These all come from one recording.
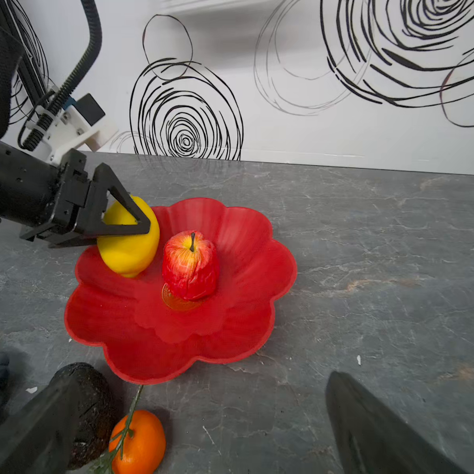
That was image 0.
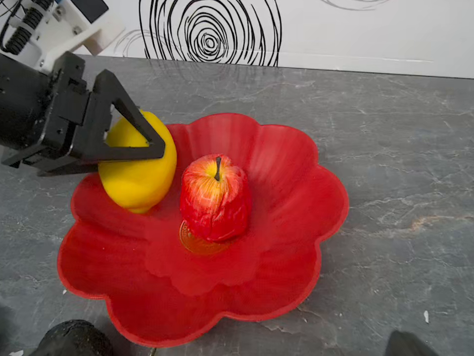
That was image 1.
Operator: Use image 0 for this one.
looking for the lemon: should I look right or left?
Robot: Left
